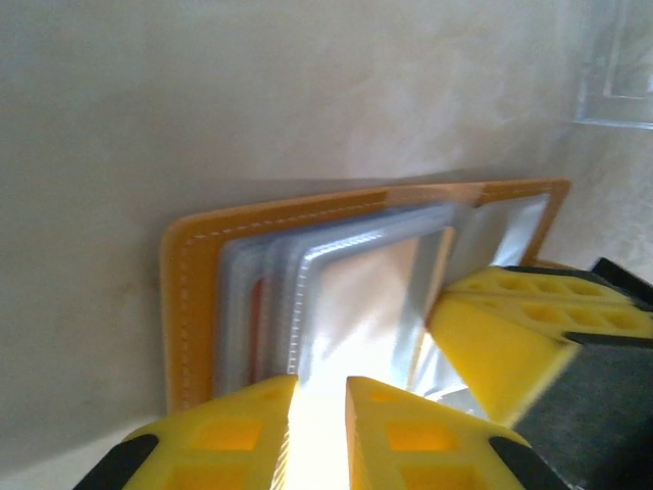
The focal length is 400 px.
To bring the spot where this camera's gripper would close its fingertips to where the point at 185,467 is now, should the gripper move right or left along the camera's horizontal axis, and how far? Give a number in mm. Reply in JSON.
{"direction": "left", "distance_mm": 20}

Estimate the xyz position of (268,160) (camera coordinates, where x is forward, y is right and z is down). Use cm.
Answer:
(8.2, -1.0, -1.8)

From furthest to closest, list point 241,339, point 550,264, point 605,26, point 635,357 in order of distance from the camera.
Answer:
point 550,264
point 605,26
point 635,357
point 241,339

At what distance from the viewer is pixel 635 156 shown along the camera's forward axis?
0.758ft

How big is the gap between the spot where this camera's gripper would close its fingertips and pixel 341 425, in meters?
0.037

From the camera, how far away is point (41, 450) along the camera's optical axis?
76mm

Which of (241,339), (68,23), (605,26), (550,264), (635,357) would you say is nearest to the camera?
(68,23)

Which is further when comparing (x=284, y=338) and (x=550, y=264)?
(x=550, y=264)

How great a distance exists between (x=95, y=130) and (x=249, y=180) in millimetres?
29

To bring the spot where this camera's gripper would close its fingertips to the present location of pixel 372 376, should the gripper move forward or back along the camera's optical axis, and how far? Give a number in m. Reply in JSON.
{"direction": "forward", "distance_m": 0.031}

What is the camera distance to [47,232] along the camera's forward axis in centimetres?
6.2

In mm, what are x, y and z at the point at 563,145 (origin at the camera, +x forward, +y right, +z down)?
(165, 101, -43)

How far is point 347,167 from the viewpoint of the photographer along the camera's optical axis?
0.096 m

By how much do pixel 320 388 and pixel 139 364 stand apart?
1.85 inches

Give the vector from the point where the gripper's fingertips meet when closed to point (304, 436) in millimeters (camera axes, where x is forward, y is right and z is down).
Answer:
(19, -5, 19)

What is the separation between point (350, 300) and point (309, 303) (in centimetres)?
1.6

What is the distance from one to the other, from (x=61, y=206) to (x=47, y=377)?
0.032m

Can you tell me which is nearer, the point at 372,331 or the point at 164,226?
the point at 164,226

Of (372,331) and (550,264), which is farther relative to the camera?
(550,264)

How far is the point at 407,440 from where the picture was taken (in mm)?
72

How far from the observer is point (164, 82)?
64 millimetres

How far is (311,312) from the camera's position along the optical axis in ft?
0.296

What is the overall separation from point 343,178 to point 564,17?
9.8cm

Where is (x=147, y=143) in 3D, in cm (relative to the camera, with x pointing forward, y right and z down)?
(6.6, -2.8, -1.7)

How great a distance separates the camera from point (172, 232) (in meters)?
0.071

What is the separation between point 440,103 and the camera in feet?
0.350
